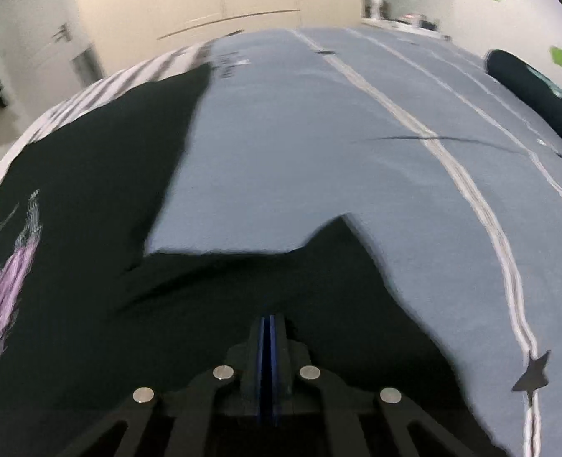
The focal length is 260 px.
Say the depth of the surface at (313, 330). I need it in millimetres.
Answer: 112 mm.
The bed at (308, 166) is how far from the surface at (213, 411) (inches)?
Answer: 6.8 in.
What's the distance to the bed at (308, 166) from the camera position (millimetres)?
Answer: 193 mm.
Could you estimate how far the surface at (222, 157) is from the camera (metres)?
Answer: 0.210 m.
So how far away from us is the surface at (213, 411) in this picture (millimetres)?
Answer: 55 mm.
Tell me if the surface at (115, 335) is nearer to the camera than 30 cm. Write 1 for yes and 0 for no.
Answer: 1
